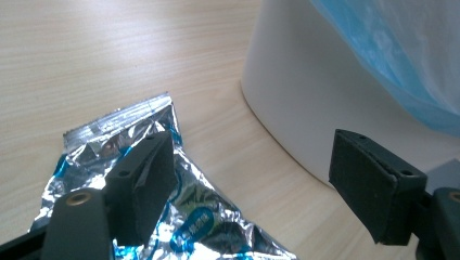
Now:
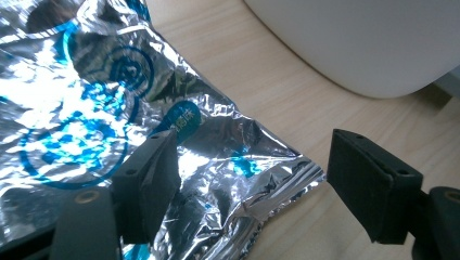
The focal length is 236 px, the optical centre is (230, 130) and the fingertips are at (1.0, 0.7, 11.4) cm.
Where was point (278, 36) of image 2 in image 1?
[275, 138]
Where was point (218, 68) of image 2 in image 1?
[228, 169]
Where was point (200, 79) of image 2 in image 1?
[215, 191]
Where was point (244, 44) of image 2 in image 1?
[248, 146]
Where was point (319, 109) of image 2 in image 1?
[309, 206]
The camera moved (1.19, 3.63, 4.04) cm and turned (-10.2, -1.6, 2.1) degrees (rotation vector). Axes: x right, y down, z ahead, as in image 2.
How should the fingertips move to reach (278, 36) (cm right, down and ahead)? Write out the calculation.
Same point in image 1: (275, 138)
Lens distortion: small
Corrected for the turn = (275, 138) rotated by (10.2, 1.6, -2.1) degrees = (282, 94)
Shift in y = 94 - 36 = 58 px
Pixels from centre = 94 - 130 = -36 px
Depth = (focal length · move down - pixels from centre · move ahead) / shift = (236 · 3.63 - (-36) · 4.04) / 58 = (856.68 - (-145.44)) / 58 = 1002.12 / 58 = 17.3 cm
Right of the camera = (x - centre x) · depth / focal length = (278 - 230) · 17.3 / 236 = 3.5 cm
Down from the camera = (y - centre y) · depth / focal length = (36 - 130) · 17.3 / 236 = -6.9 cm
From the fingertips = (right, down, depth) - fingertips = (3.5, -6.9, 17.3) - (1.0, 0.7, 11.4) = (2.5, -7.6, 5.9) cm
Would the fingertips close on that exact spot? no
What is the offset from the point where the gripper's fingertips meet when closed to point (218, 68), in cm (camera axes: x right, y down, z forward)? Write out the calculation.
Same point in image 1: (228, 169)
Lens distortion: small
Corrected for the turn = (228, 169) rotated by (10.2, 1.6, -2.1) degrees = (235, 127)
Shift in y = 127 - 68 = 59 px
Pixels from centre = 127 - 130 = -3 px
Depth = (focal length · move down - pixels from centre · move ahead) / shift = (236 · 3.63 - (-3) · 4.04) / 59 = (856.68 - (-12.12)) / 59 = 868.8 / 59 = 14.7 cm
Right of the camera = (x - centre x) · depth / focal length = (218 - 230) · 14.7 / 236 = -0.7 cm
Down from the camera = (y - centre y) · depth / focal length = (68 - 130) · 14.7 / 236 = -3.9 cm
From the fingertips = (right, down, depth) - fingertips = (-0.7, -3.9, 14.7) - (1.0, 0.7, 11.4) = (-1.7, -4.6, 3.3) cm
Would the fingertips close on that exact spot? no
